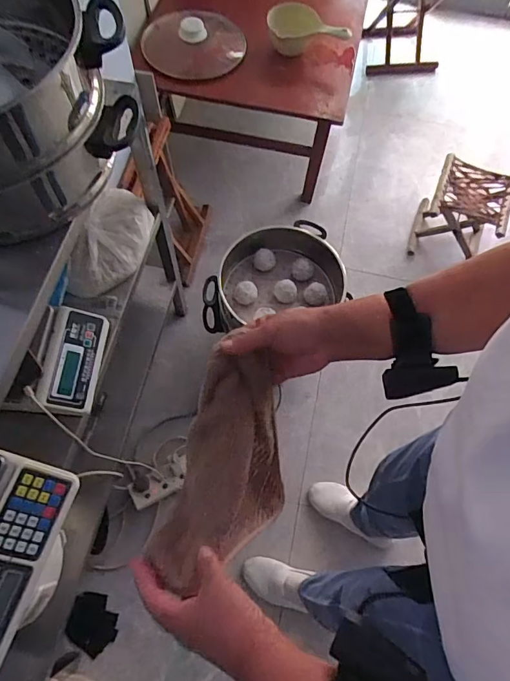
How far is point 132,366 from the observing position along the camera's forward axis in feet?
4.407

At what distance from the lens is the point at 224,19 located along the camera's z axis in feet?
4.788

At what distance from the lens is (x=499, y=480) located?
0.243m

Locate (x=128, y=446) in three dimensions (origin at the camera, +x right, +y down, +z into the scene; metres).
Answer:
(-0.374, 0.313, 1.303)

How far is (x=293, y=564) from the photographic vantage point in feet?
3.864

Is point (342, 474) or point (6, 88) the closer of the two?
point (6, 88)

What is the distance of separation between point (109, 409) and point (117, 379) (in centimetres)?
9.1

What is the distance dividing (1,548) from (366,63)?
7.469 feet

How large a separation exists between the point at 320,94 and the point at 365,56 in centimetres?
92.6

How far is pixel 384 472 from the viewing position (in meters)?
0.828

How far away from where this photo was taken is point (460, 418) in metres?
0.313

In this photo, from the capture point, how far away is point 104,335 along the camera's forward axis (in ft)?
2.773

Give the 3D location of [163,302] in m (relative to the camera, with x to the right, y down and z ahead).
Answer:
(-0.283, -0.119, 1.358)

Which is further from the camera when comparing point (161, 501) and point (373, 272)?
point (373, 272)

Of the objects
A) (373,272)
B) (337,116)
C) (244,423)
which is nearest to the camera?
(244,423)

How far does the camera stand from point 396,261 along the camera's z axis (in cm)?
165.1

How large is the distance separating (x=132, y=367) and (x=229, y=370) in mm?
905

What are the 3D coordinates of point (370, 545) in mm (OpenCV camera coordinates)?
(324, 573, 1227)

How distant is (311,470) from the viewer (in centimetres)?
130.5

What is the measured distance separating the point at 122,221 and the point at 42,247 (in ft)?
0.924

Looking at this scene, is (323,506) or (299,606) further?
(323,506)

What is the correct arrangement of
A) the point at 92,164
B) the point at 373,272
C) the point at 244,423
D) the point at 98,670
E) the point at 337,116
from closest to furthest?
the point at 244,423 → the point at 92,164 → the point at 98,670 → the point at 337,116 → the point at 373,272

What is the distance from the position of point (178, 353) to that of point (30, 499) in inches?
30.27
